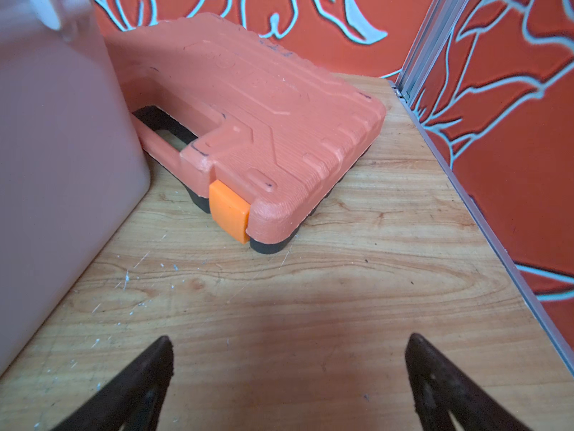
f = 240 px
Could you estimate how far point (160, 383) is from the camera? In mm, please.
89
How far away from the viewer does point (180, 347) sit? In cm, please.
14.7
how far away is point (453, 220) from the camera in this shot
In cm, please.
24.3
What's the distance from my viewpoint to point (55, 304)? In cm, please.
15.0
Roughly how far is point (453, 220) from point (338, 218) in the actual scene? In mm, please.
124
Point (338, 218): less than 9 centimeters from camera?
no
